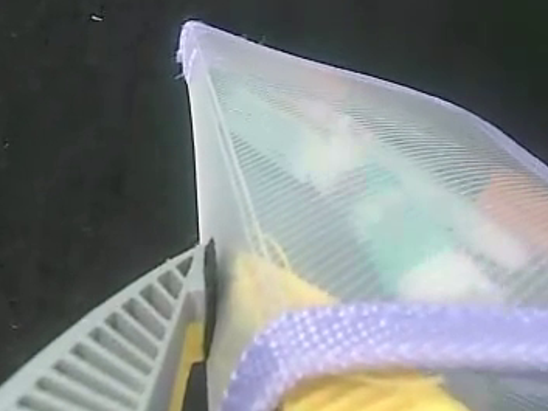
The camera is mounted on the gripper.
Q: How far is point (449, 390) from me, looking through this camera? (Unit: mm) Reply in plain English.
A: From the lens, point (449, 390) is about 91 millimeters away.
Q: How far is point (89, 286) from me, looking through this camera? (Unit: mm) Reply in plain English.
A: From the lens, point (89, 286) is about 274 millimeters away.
Q: How far is point (20, 270) from me, looking through this camera? (Unit: mm) Reply in plain English.
A: From the lens, point (20, 270) is about 270 millimeters away.
Q: How far is point (494, 65) from me, looking through this camera? (Unit: mm) Reply in plain English.
A: From the lens, point (494, 65) is about 294 millimeters away.
Q: How far is point (107, 151) from me, looking through this camera? (Unit: mm) Reply in plain English.
A: From the lens, point (107, 151) is about 272 millimeters away.
Q: How far is point (494, 13) from me, looking through this camera? (Unit: mm) Reply in plain English.
A: From the lens, point (494, 13) is about 292 millimeters away.
Q: Taking 600 millimeters as the threshold, is point (16, 238) beyond it from the camera?
A: No.
Q: I'd like to know the distance between point (20, 270) and point (494, 13). (Unit: mm) Reply in plain English.
A: The direct distance between point (20, 270) and point (494, 13) works out to 216 millimeters.
